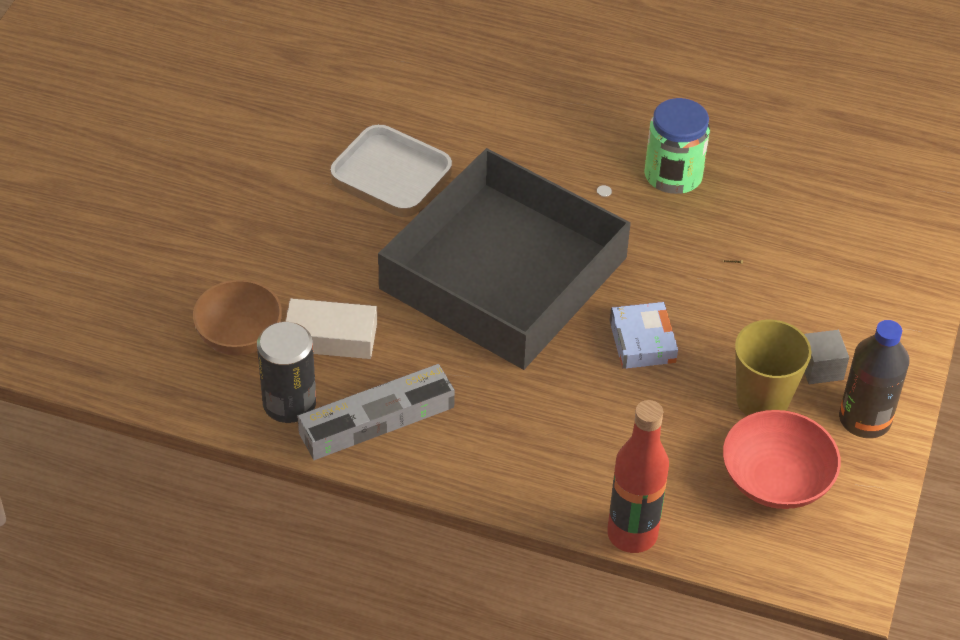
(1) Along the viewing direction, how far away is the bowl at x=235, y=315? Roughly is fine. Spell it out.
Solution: Two hundred fifty-eight centimetres.
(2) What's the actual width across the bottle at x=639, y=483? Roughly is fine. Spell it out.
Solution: Six centimetres.
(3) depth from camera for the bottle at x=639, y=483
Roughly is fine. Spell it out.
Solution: Two hundred twenty-six centimetres.
